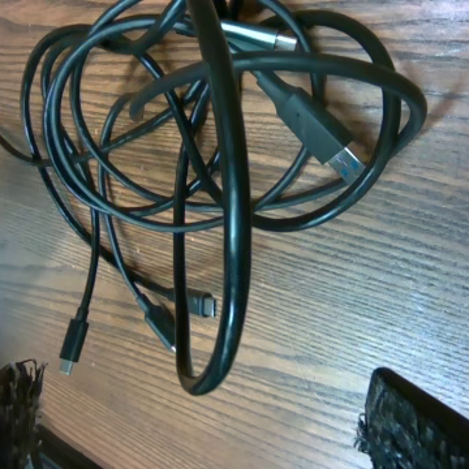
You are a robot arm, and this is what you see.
**Question:** In this wrist-cam shot, is the small plug at (77, 326) on the left or the right side of the fingers?
1: right
2: left
**Answer:** 2

